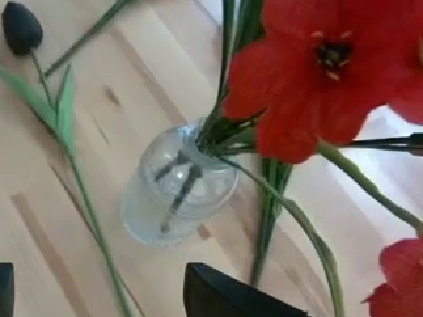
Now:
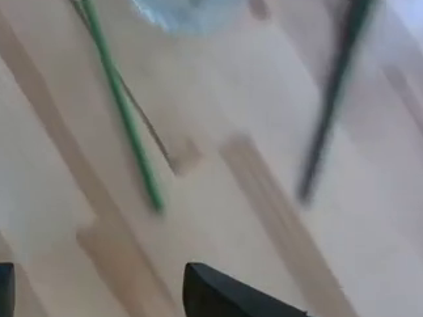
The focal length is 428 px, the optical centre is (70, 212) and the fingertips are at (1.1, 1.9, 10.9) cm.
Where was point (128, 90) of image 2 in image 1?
[124, 282]
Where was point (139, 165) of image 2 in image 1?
out of view
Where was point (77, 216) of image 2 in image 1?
out of view
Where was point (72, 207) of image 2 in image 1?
out of view
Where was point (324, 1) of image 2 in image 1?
[242, 227]
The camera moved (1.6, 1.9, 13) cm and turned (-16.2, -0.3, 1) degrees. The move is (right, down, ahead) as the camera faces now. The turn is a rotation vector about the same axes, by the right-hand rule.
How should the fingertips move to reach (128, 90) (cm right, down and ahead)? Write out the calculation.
Same point in image 1: (124, 282)
Lens distortion: small
Corrected for the turn = (124, 282) rotated by (16.2, 0.3, -1) degrees = (126, 159)
Disparity in y = 159 - 90 = 69 px
Pixels from centre = 159 - 212 = -53 px
Depth = (focal length * move down - pixels from centre * move ahead) / disparity = (428 * 1.9 - (-53) * 13) / 69 = (813.2 - (-689)) / 69 = 1502.2 / 69 = 21.8 cm
Right of the camera = (x - centre x) * depth / focal length = (128 - 70) * 21.8 / 428 = 3.0 cm
Down from the camera = (y - centre y) * depth / focal length = (90 - 212) * 21.8 / 428 = -6.2 cm
From the fingertips = (right, down, depth) - fingertips = (3.0, -6.2, 21.8) - (1.1, 1.9, 10.9) = (1.9, -8.1, 10.9) cm
Between the fingers? no
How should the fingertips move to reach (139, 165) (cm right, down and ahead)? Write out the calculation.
Same point in image 1: out of view, so can't triangulate
Estimated depth ~ 20.9 cm
Right of the camera = (x - centre x) * depth / focal length = (139 - 70) * 20.9 / 428 = 3.4 cm
Down from the camera = (y - centre y) * depth / focal length = (165 - 212) * 20.9 / 428 = -2.3 cm
From the fingertips = (right, down, depth) - fingertips = (3.4, -2.3, 20.9) - (1.1, 1.9, 10.9) = (2.3, -4.2, 10.0) cm
Between the fingers? no
